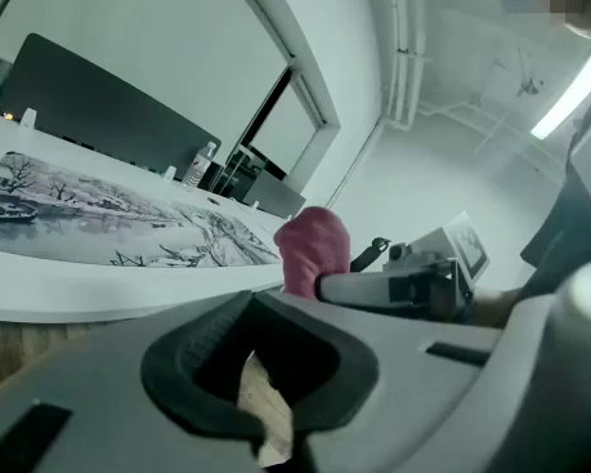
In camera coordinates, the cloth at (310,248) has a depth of 6.5 inches.
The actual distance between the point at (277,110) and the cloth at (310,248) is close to 55.5 inches.
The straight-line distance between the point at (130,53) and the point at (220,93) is 18.8 inches.
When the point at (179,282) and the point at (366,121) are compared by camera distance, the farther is the point at (366,121).
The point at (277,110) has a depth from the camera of 48.2 inches.
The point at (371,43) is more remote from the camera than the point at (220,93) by 21.8 inches.
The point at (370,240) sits 109.5 inches from the camera.
